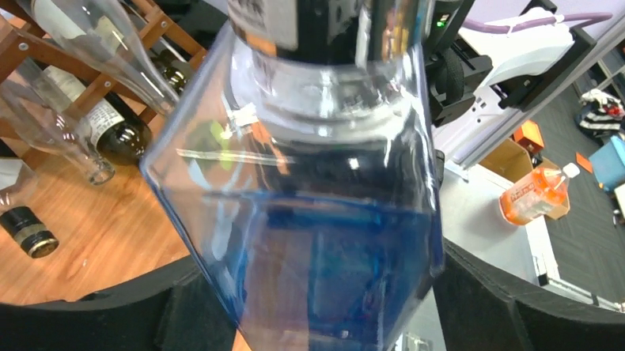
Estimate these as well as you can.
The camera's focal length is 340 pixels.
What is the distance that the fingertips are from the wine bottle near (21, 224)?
about 16.2 inches
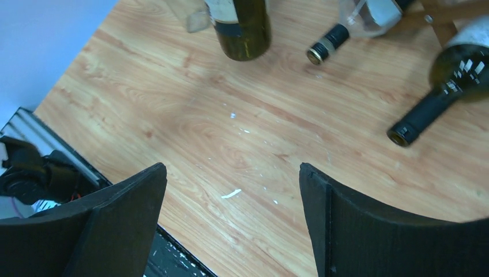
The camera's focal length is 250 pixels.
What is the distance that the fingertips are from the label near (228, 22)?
about 8.1 inches
